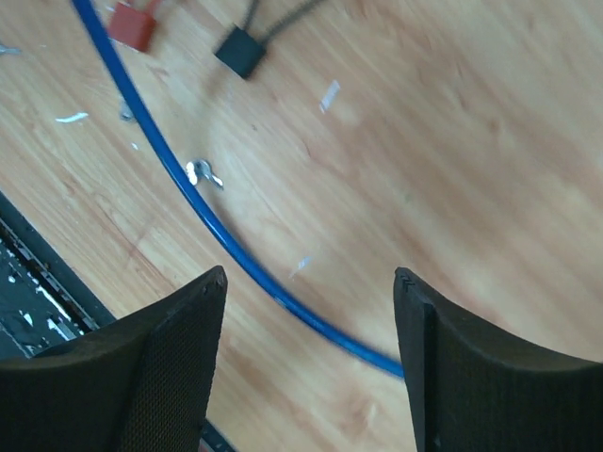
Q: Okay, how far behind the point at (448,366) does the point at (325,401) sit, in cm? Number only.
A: 28.5
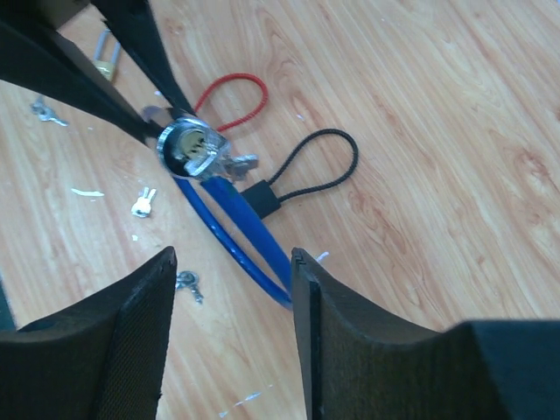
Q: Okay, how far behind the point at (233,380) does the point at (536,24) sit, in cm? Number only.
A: 11.5
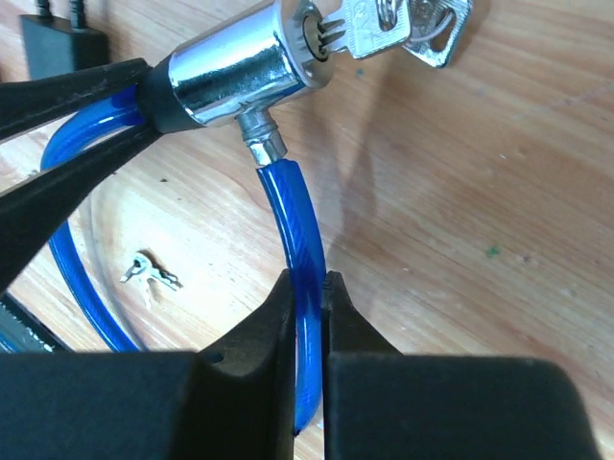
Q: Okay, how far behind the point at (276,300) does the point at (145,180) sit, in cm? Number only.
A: 9.1
